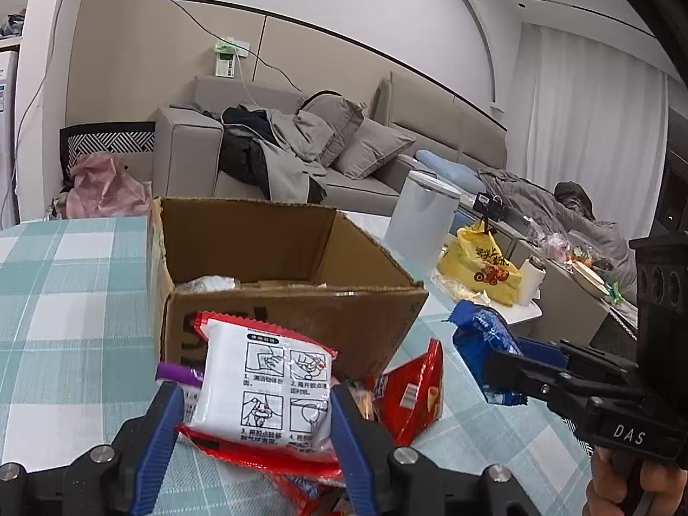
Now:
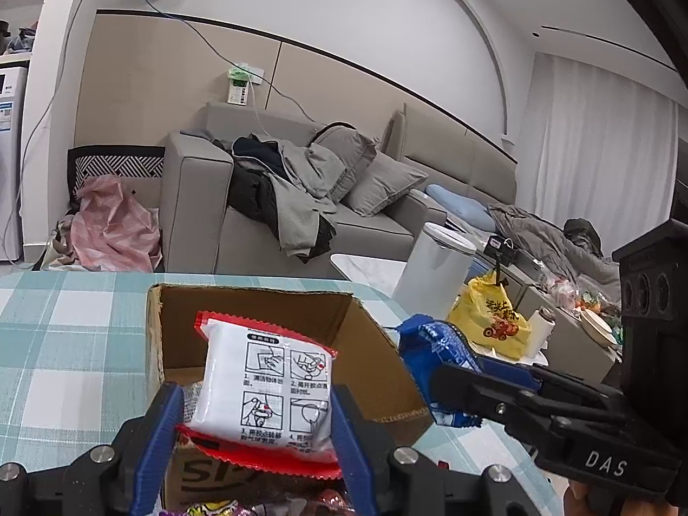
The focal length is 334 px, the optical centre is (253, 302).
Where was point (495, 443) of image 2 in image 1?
hidden
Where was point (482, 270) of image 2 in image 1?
[470, 222]
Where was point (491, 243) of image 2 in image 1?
[480, 200]
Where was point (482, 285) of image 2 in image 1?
[470, 233]
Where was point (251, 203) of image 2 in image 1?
[243, 167]
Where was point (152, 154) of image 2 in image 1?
[143, 129]
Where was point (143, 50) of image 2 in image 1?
[130, 30]
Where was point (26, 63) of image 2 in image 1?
[16, 47]
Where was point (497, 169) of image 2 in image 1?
[486, 135]
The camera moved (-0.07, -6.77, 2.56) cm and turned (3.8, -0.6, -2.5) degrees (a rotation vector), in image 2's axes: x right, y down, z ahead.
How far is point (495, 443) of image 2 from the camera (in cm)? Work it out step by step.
In image 1: hidden, so can't triangulate
Depth by eye ≈ 31.9 cm
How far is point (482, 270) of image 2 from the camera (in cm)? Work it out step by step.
In image 1: (470, 222)
Lens distortion: too large to triangulate
Depth by eye ≈ 88.1 cm
